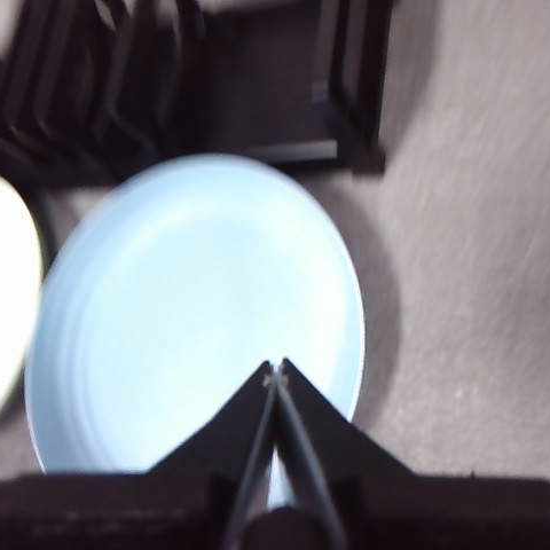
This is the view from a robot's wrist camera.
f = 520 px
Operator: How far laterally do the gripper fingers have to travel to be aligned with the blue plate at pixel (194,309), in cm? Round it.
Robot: 5 to the left
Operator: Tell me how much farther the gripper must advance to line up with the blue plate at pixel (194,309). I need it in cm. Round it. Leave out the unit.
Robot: 15
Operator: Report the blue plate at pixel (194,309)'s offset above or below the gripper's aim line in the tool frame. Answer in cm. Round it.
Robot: 5 down
